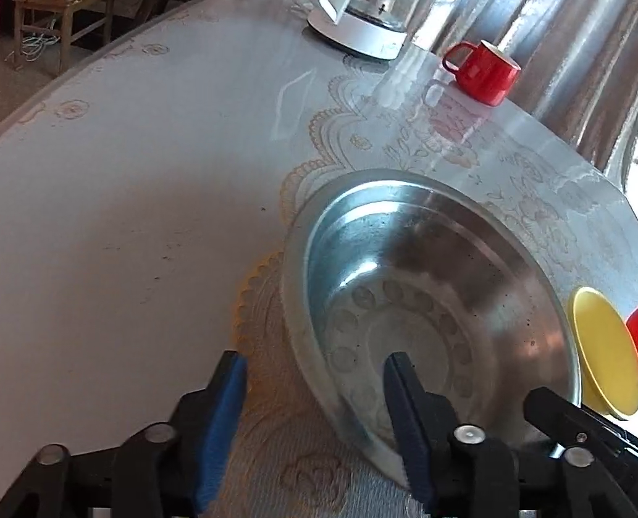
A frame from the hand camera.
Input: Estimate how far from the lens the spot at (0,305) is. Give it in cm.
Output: about 13.1 cm
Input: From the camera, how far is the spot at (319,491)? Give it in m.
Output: about 0.143 m
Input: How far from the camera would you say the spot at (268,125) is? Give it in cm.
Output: about 28.0 cm
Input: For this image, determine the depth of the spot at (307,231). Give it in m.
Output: about 0.154 m
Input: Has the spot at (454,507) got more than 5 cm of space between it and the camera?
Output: yes
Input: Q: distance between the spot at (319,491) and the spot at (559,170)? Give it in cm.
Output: about 60.3 cm
